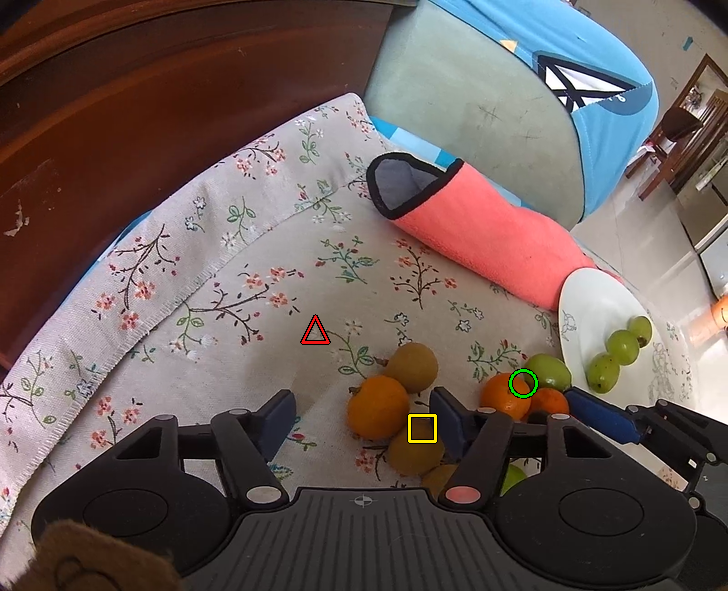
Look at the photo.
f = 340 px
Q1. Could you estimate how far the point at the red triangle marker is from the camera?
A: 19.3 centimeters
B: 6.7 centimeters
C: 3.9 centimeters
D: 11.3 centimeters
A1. A

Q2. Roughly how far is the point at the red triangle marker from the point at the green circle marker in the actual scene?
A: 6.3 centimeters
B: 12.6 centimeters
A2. B

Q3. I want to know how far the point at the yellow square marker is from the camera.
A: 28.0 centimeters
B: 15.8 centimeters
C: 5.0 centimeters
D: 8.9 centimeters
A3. B

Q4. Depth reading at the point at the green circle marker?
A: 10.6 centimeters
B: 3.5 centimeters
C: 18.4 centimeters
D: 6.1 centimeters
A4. C

